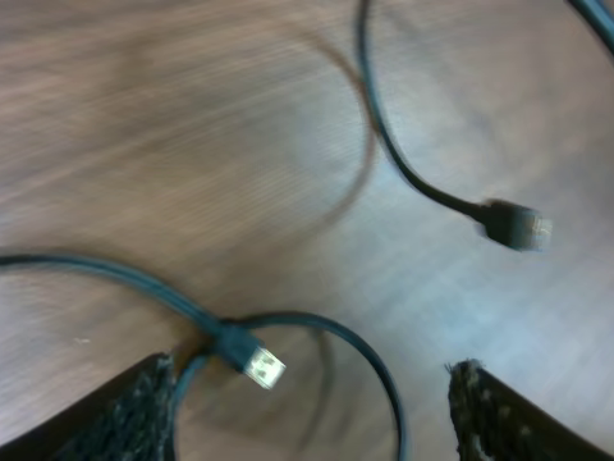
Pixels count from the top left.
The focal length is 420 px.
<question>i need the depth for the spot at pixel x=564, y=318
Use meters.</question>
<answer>Its depth is about 0.296 meters.</answer>
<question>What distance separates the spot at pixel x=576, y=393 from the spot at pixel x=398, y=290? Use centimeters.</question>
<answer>Close to 20.0 centimeters.</answer>
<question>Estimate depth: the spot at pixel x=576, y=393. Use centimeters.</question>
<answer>It's roughly 30.6 centimeters from the lens.</answer>
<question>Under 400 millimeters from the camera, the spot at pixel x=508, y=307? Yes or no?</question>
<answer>yes</answer>
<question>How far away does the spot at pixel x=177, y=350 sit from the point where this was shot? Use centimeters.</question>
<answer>The camera is 16.8 centimeters from the spot at pixel x=177, y=350.</answer>
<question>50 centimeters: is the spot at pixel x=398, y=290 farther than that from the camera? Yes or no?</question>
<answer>no</answer>
